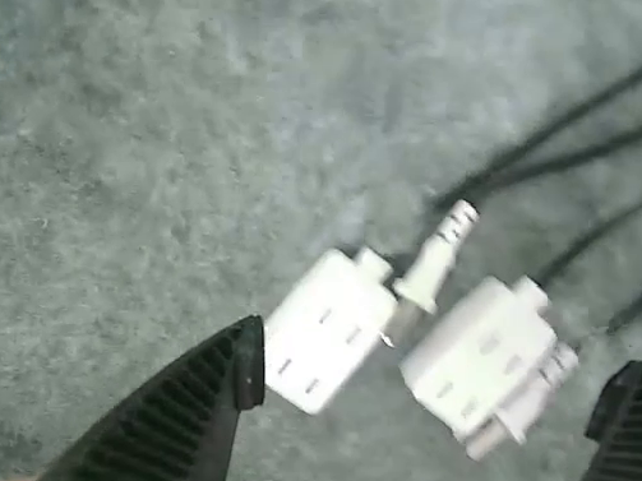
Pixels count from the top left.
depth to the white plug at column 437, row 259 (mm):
197
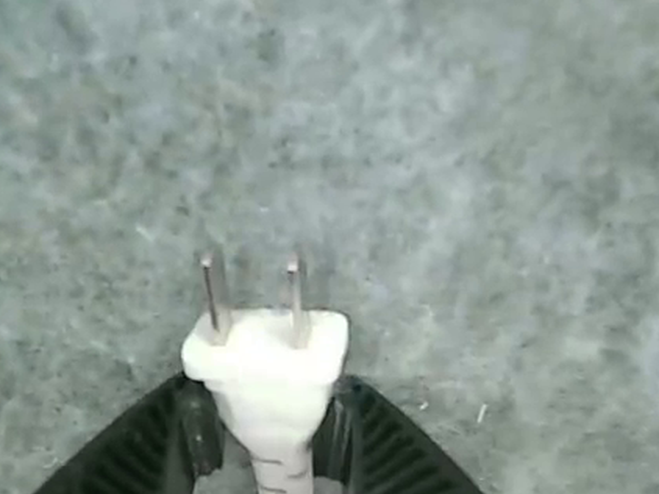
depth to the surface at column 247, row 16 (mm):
93
